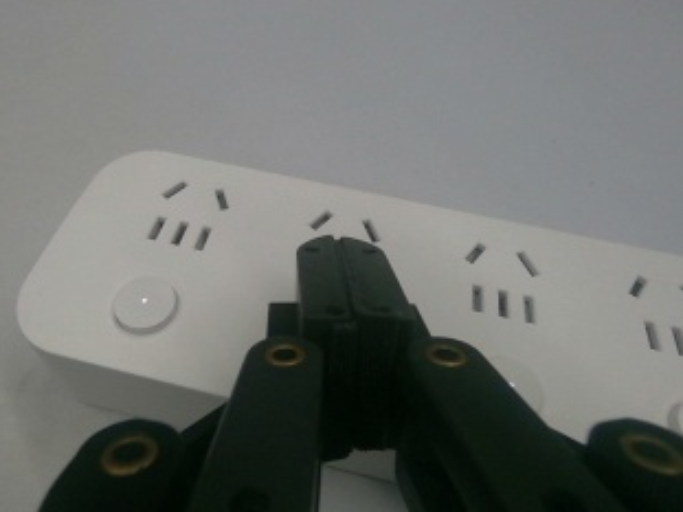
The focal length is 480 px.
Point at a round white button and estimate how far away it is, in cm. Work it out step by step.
Pixel: (146, 306)
Opposite edges: (113, 305), (176, 305)
Apparent size = 176 - 113 = 63 px
Actual size: about 1.5 cm
Distance from the camera = focal length * actual size / apparent size = 480 * 1.5 / 63 = 11.4 cm
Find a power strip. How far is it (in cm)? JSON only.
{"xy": [431, 282], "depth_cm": 12.2}
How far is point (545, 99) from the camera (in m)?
0.227
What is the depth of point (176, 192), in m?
0.138
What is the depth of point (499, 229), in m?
0.135
